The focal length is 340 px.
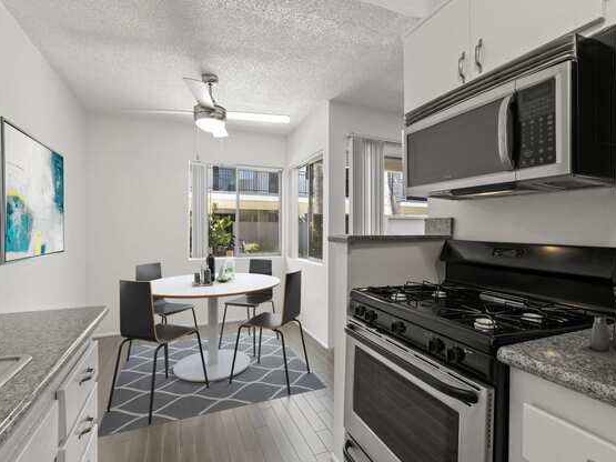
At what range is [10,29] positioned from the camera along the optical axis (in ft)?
7.51

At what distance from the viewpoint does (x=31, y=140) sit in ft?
8.42

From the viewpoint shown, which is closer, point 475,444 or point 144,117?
point 475,444

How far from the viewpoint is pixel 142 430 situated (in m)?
2.23

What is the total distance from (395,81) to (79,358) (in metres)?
3.09

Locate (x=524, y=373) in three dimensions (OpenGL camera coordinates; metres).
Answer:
(0.60, -0.40, -0.91)

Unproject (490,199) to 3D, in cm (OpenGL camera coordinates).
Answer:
(98, 17, -176)

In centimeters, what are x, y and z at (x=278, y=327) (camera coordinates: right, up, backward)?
(-24, -78, -276)

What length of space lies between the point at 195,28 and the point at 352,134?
1.86 metres

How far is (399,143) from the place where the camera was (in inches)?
156

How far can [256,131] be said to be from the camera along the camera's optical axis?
4737 mm

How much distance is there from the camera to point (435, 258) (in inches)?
78.0

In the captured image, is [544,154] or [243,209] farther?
[243,209]

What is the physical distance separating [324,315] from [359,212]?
1204 mm

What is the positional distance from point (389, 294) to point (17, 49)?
292cm

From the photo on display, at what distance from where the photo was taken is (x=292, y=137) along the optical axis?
15.5 feet

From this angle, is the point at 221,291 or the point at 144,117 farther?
the point at 144,117

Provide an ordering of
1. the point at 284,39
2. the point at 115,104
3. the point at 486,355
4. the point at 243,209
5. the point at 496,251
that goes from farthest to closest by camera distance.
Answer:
the point at 243,209 > the point at 115,104 > the point at 284,39 > the point at 496,251 > the point at 486,355

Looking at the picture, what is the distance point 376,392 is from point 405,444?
0.23 meters

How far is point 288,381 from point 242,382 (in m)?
0.47

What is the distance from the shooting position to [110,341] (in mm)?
3937

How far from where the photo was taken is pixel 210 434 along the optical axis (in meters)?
2.18

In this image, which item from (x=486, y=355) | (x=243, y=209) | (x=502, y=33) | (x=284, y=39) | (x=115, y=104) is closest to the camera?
(x=486, y=355)
